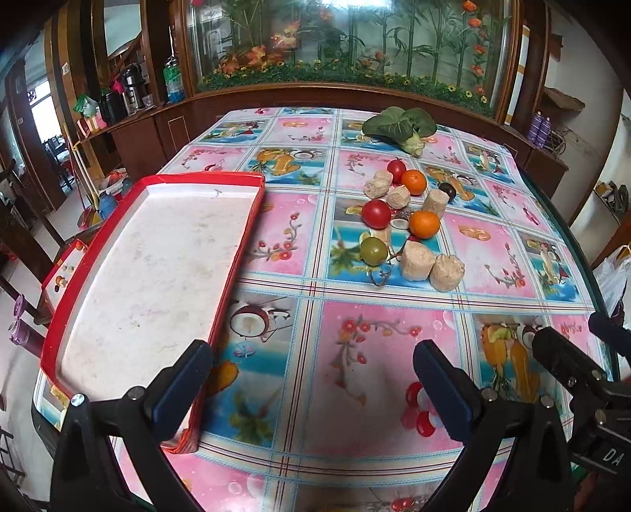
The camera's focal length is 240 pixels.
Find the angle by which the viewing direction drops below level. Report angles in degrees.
~49 deg.
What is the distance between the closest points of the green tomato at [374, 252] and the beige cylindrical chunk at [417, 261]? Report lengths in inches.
~0.5 in.
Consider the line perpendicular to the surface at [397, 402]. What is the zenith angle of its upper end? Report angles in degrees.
~0 deg.
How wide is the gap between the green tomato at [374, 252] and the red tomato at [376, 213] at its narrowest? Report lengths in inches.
~1.2 in.
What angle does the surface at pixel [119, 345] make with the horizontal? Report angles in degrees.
~1 deg.
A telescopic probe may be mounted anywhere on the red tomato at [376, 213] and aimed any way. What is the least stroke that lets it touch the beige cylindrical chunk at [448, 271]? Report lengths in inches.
~2.7 in.
